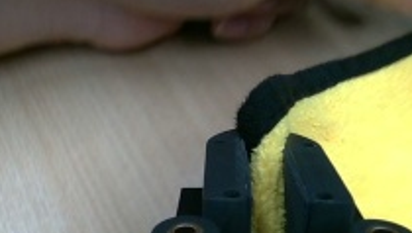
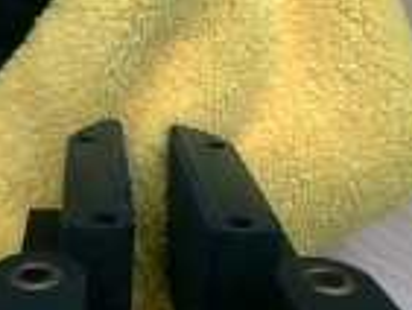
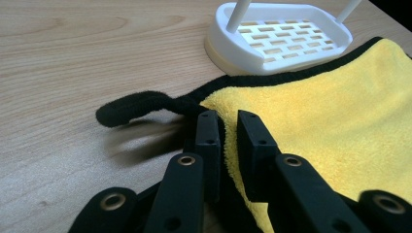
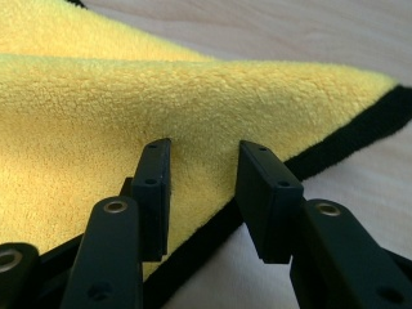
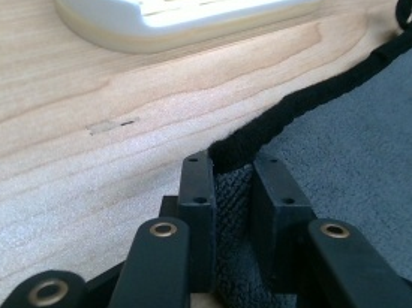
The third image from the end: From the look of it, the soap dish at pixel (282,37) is 198 mm from the camera.
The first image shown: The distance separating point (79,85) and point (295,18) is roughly 99 mm.
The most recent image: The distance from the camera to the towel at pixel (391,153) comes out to 134 mm.
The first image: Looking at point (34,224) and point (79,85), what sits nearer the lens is point (34,224).
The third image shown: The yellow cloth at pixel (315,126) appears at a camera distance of 151 mm.
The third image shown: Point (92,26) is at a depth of 146 mm.
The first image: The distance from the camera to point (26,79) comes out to 165 mm.
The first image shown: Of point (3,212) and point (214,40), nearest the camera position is point (3,212).
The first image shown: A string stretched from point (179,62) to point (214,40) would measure 20 mm.
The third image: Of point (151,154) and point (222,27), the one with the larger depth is point (222,27).
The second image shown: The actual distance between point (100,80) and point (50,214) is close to 25 mm.
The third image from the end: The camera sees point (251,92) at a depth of 146 mm.
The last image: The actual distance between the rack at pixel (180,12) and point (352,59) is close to 105 mm.
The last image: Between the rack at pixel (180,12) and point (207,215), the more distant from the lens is the rack at pixel (180,12).
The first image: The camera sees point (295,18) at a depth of 196 mm.
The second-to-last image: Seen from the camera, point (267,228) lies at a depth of 72 mm.
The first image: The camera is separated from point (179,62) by 175 mm.
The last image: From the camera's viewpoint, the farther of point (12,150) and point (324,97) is point (324,97).
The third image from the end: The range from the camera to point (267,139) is 78 mm.
